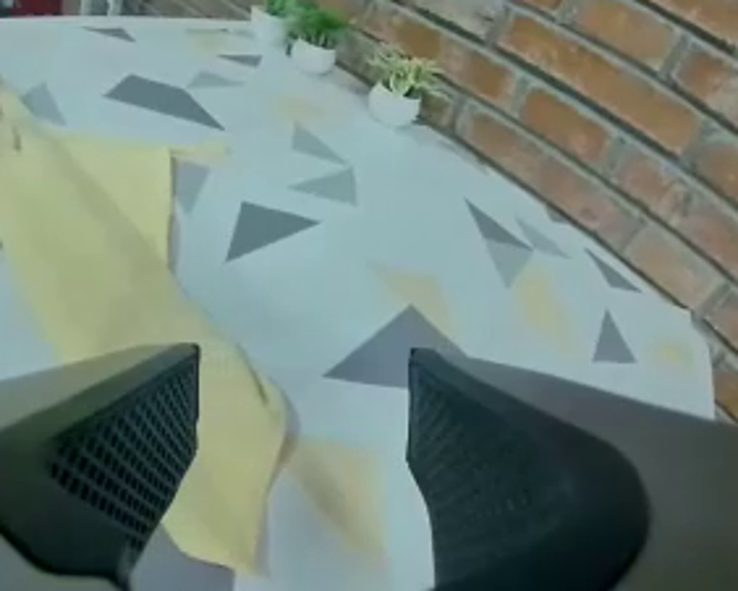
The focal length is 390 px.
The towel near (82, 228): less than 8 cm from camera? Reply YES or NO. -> NO
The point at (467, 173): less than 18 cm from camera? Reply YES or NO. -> NO
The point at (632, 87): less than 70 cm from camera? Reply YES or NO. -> YES
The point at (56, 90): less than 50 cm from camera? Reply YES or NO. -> YES
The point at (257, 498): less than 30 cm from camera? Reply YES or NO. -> YES
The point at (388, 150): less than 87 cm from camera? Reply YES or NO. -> YES
